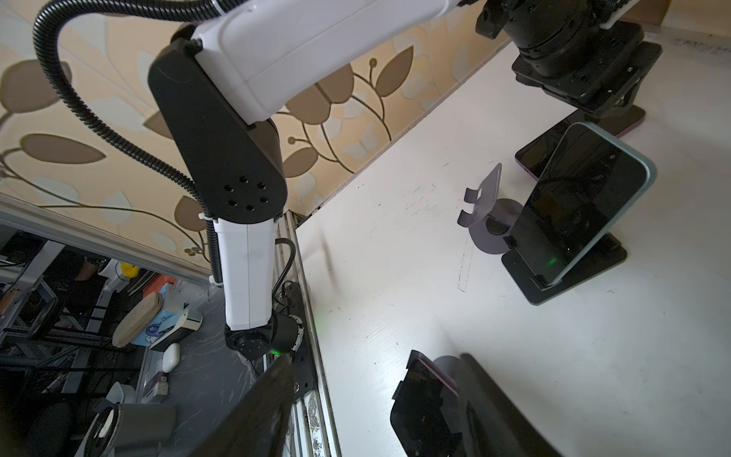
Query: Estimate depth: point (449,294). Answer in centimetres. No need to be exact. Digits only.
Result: 37
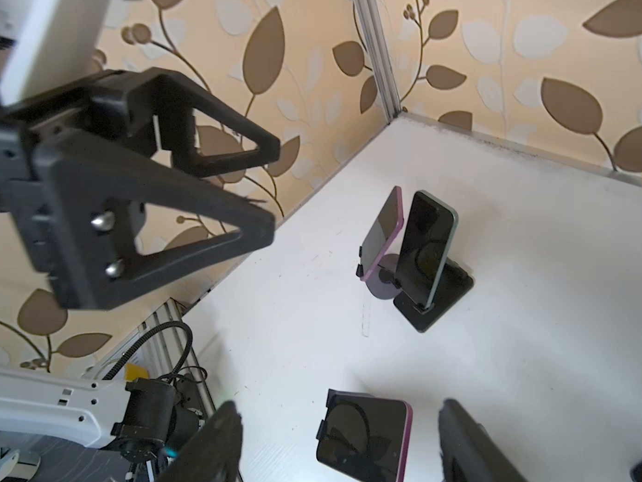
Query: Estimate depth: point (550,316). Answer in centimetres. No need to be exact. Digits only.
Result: 40
